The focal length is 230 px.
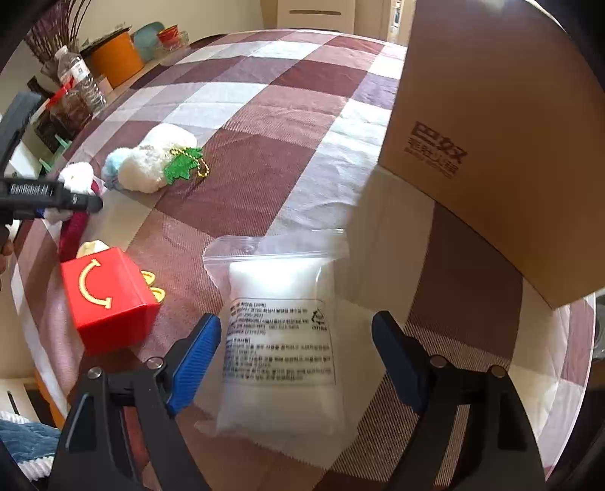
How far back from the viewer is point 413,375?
6.5cm

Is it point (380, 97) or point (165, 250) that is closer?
point (165, 250)

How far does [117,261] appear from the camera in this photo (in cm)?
11.1

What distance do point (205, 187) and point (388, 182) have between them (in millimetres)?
142

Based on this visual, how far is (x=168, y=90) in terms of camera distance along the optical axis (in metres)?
0.266

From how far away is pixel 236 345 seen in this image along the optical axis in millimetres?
107

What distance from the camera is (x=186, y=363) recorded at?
0.072 metres

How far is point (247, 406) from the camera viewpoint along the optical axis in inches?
3.86

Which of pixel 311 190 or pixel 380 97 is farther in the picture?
pixel 380 97

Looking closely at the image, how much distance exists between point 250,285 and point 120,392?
3.40 inches

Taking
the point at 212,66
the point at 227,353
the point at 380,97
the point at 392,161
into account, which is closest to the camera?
the point at 227,353

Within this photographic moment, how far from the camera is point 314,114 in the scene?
199 millimetres

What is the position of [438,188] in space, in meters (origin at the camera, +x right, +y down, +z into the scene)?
(0.103, -0.047, 0.143)

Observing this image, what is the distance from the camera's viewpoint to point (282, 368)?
10.1 centimetres

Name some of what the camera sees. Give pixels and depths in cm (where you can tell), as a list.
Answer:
- checked cloth (264, 94): 22.2 cm
- box (503, 150)

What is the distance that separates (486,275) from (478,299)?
0.069 ft

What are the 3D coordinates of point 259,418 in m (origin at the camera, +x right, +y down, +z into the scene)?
(-0.019, 0.086, 0.097)

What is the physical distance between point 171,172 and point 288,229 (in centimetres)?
10.2
